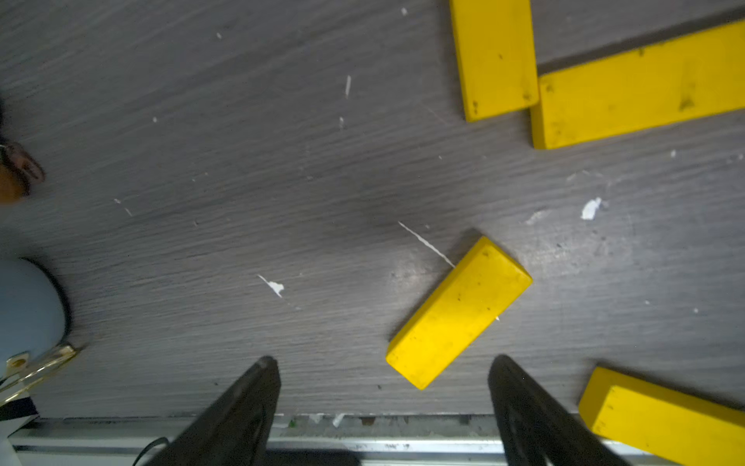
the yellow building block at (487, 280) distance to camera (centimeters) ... 13.0
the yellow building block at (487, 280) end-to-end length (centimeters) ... 8.7
